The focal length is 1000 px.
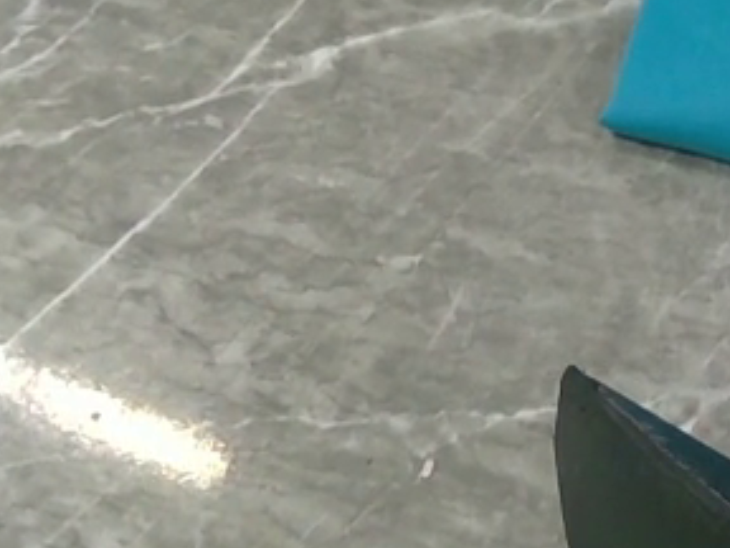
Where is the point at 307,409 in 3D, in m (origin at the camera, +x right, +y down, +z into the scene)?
(-0.022, 0.052, 0.383)

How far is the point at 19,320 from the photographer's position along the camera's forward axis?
400 millimetres

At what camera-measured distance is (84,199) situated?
42.0cm

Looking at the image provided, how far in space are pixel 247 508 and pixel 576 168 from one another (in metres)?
0.19

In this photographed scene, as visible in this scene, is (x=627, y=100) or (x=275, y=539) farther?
(x=627, y=100)

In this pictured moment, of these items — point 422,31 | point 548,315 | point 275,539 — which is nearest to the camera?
point 275,539

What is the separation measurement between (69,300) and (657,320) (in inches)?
9.23

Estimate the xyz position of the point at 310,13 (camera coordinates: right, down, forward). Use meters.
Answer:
(-0.025, -0.118, 0.453)

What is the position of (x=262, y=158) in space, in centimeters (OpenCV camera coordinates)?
(-4.4, -4.9, 42.5)

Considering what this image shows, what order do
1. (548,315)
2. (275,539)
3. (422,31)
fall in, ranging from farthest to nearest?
(422,31) > (548,315) > (275,539)

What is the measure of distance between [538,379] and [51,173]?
22.2cm

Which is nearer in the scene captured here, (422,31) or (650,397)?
(650,397)

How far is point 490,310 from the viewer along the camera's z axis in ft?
1.30

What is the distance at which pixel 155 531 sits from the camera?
0.37 meters

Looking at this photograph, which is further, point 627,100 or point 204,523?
point 627,100

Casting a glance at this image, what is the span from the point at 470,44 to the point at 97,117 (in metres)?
0.17

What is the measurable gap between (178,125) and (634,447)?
1.138 ft

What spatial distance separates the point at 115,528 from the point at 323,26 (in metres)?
0.23

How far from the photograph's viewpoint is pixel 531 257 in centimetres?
40.5

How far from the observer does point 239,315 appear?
0.40 m

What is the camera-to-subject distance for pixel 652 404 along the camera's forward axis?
38.1 centimetres

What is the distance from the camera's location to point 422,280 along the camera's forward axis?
1.318ft

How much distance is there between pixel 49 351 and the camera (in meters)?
0.40
